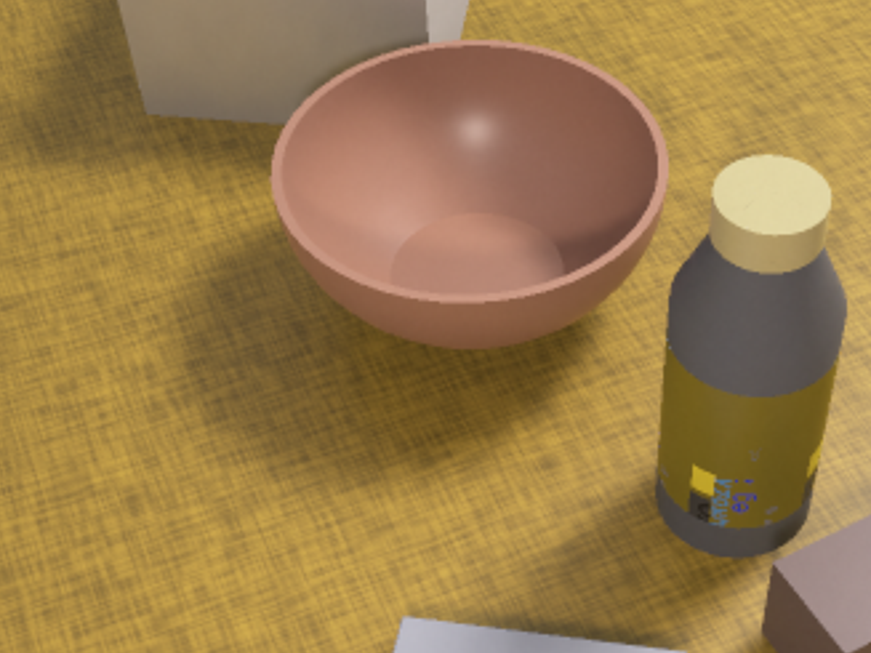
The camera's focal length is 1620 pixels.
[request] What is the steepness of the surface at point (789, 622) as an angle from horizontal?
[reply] 90 degrees
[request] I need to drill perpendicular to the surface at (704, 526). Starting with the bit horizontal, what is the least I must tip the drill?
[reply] 1 degree
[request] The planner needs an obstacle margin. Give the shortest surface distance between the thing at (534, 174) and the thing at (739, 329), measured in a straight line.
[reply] 3.8 centimetres
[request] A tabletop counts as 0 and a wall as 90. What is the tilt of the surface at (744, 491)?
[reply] 90 degrees
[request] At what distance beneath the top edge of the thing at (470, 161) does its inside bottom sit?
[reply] 4.9 centimetres
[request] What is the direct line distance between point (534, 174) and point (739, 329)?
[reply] 18.1 centimetres
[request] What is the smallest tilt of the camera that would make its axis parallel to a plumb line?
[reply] 44 degrees
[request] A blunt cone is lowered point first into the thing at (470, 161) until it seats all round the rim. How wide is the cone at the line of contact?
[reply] 12.1 centimetres
